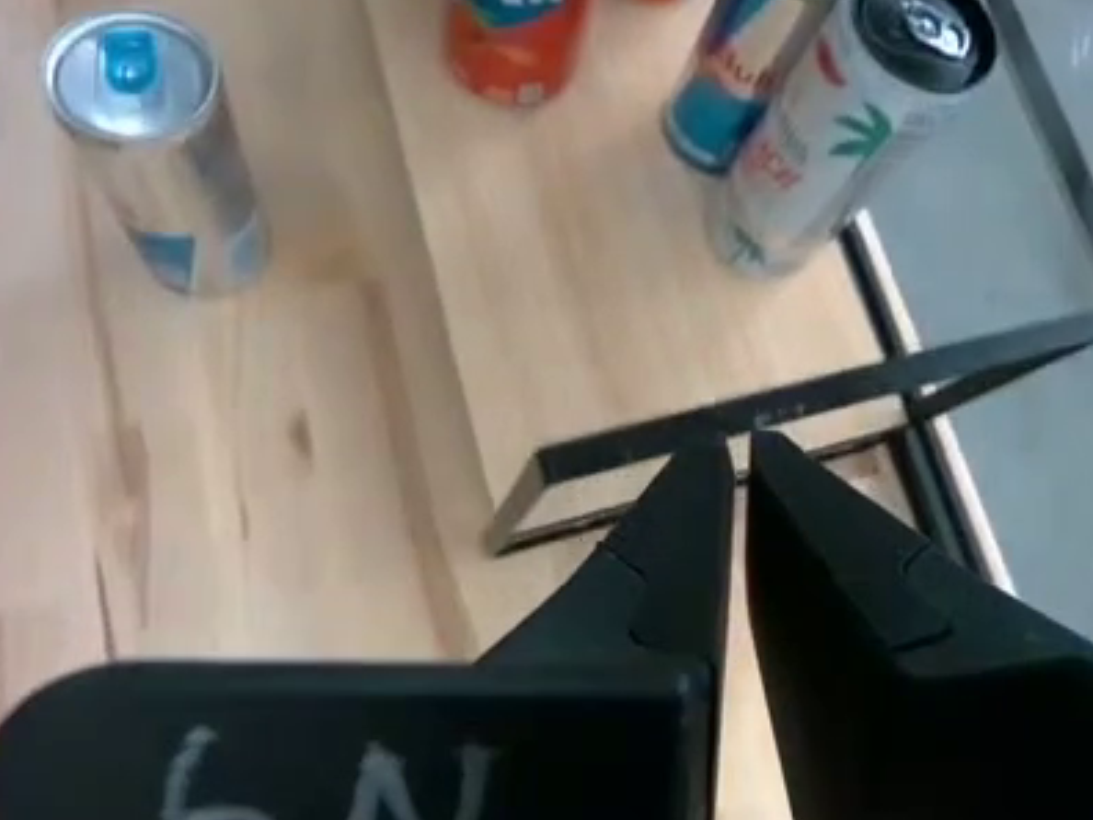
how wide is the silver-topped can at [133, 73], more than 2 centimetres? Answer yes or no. Yes.
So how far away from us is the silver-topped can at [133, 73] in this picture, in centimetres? Roughly 29.1 centimetres.
